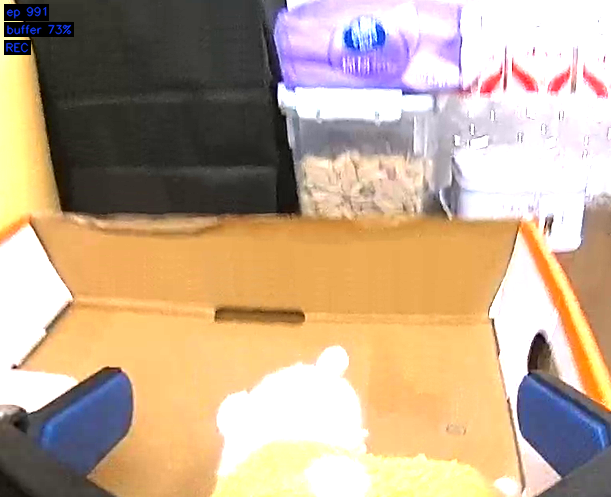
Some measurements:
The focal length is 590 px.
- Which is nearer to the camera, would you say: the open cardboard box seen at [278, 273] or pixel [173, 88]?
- the open cardboard box seen at [278, 273]
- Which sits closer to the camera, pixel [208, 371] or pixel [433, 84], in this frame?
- pixel [208, 371]
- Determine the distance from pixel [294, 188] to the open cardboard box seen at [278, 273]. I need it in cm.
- roughly 13.8 cm
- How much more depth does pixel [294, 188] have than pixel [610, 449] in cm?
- roughly 41.6 cm
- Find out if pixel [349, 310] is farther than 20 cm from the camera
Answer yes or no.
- yes
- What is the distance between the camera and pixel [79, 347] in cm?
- roughly 36.2 cm
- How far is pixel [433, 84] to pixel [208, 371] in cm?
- roughly 24.1 cm
